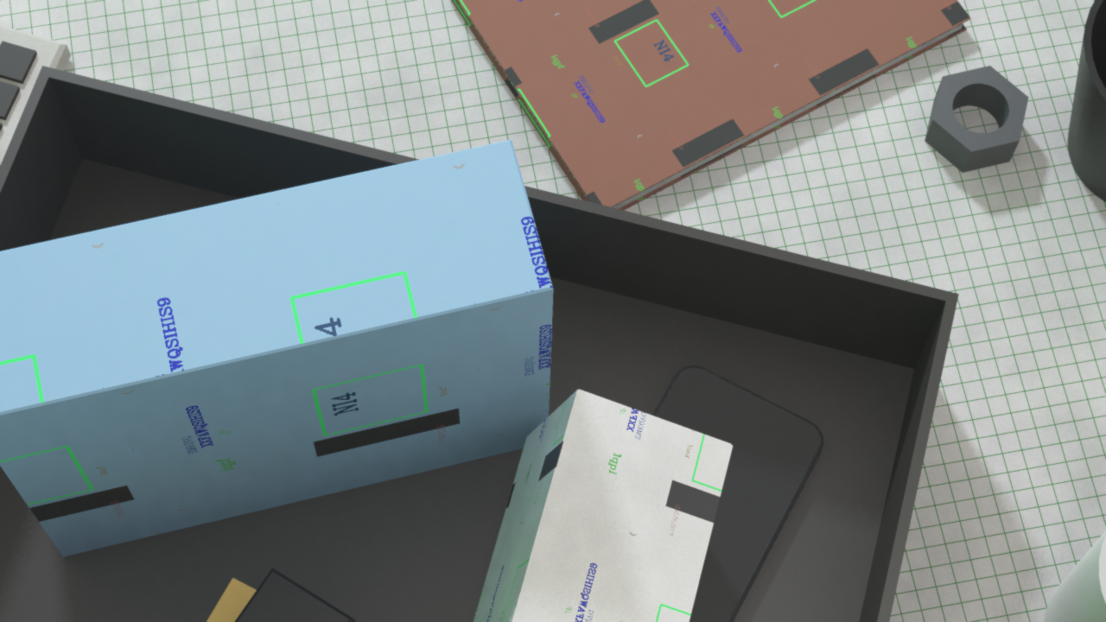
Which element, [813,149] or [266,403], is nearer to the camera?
[266,403]

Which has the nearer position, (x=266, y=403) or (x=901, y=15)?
(x=266, y=403)

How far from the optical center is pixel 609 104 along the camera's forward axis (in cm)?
92.9

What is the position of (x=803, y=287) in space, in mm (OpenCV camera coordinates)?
(100, -10, 846)

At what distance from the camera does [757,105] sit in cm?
93.0

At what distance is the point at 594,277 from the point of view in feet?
2.928

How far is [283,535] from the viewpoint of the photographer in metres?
0.857

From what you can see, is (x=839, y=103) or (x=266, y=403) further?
(x=839, y=103)

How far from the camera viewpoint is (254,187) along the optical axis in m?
0.902

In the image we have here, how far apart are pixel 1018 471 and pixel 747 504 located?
116 mm

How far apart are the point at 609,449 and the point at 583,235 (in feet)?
0.373

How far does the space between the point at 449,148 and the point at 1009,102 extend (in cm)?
24.6

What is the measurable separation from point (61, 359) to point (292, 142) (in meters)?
0.172

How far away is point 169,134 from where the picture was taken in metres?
0.876

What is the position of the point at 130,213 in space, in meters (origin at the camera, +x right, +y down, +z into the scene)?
(-0.183, -0.042, 0.913)

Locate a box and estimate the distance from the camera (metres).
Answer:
(273,348), 0.718 metres

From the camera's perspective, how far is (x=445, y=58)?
949mm

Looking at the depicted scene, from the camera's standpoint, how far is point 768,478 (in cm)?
86.1
